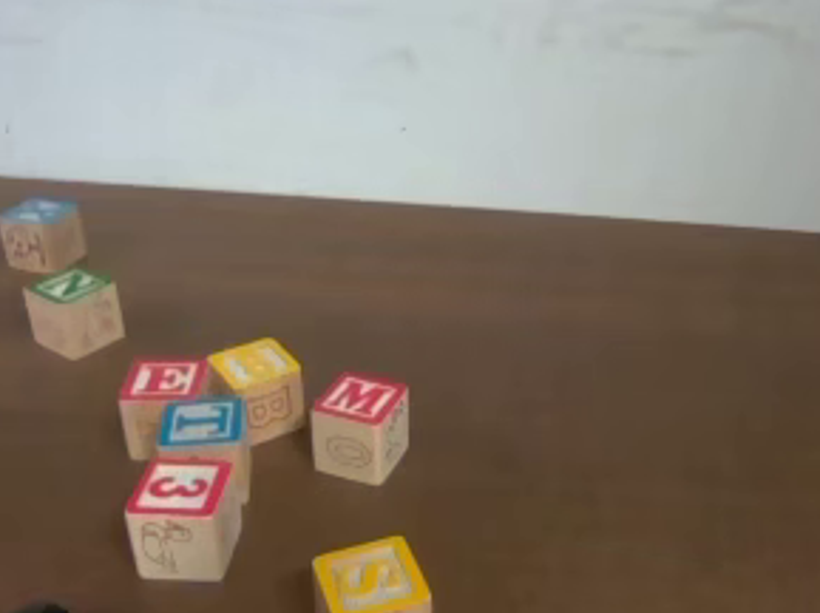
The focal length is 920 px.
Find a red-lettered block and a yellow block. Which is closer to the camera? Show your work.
Red-lettered block: pixel (165, 381), depth ≈ 37.6 cm
Yellow block: pixel (367, 577), depth ≈ 29.0 cm
Depths: 29.0 < 37.6
Answer: yellow block
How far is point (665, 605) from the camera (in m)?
0.33
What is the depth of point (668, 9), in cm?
56.7
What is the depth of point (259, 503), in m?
0.36
